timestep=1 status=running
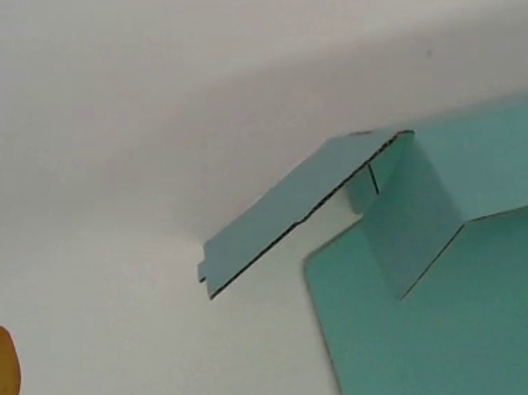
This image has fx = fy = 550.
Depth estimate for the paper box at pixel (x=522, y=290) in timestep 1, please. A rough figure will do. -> 266 mm
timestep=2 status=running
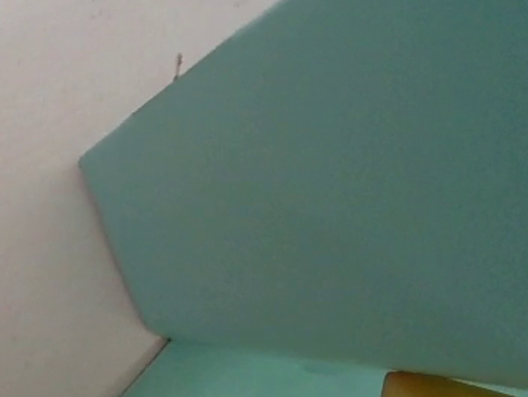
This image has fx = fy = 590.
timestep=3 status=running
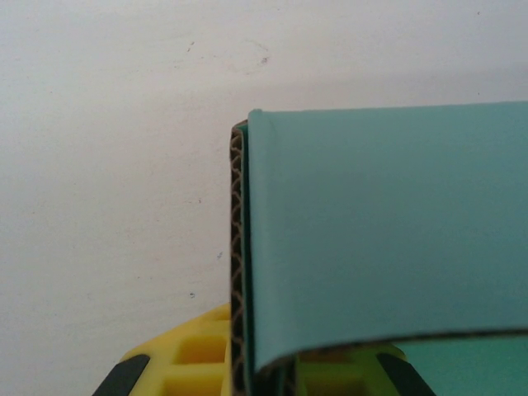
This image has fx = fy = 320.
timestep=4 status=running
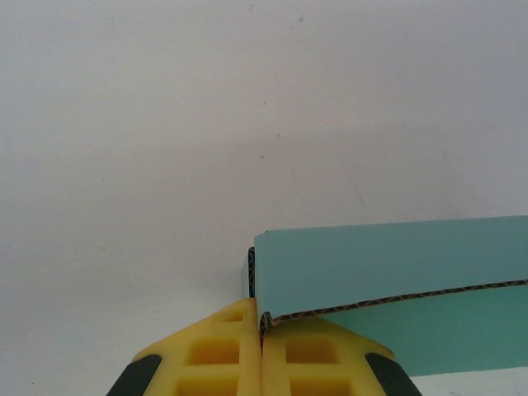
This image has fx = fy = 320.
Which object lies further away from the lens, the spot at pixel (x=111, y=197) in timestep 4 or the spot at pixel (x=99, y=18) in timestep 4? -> The spot at pixel (x=99, y=18) in timestep 4
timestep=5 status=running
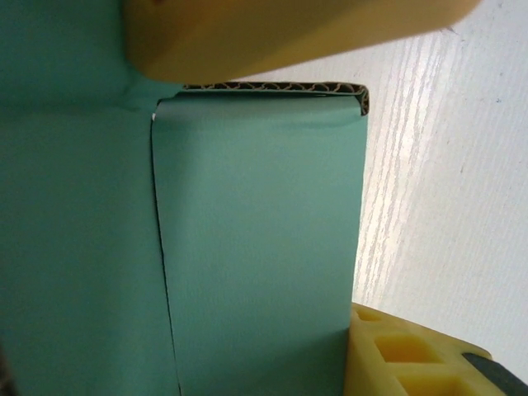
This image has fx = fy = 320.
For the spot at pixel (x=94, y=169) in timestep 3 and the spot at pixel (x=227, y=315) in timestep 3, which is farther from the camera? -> The spot at pixel (x=94, y=169) in timestep 3
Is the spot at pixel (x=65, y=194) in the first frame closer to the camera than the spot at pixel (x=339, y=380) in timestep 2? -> No
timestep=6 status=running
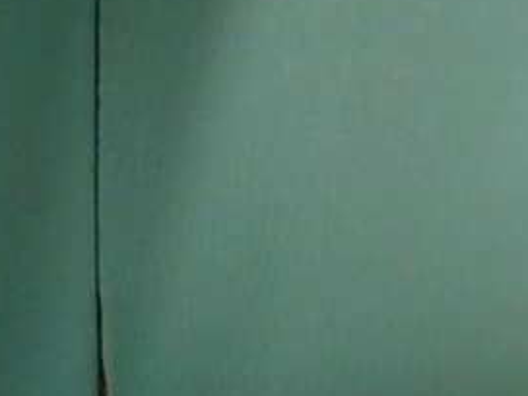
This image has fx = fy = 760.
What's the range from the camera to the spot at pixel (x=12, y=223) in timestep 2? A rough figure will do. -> 110 mm
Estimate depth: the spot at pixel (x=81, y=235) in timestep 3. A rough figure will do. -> 136 mm
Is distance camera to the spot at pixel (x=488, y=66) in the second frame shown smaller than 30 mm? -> No
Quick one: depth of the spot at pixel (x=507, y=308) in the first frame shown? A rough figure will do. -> 264 mm
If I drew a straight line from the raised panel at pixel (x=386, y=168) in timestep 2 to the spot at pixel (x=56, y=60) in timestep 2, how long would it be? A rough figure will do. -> 85 mm
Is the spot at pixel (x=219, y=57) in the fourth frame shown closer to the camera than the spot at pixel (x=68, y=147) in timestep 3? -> No
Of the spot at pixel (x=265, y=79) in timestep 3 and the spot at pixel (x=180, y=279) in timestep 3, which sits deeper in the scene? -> The spot at pixel (x=265, y=79) in timestep 3
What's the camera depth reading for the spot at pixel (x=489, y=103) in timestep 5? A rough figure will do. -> 176 mm
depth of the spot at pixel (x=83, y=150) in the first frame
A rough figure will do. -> 282 mm
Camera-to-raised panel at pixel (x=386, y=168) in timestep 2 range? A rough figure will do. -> 60 mm
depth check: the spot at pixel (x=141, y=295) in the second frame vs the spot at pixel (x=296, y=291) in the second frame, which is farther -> The spot at pixel (x=141, y=295) in the second frame
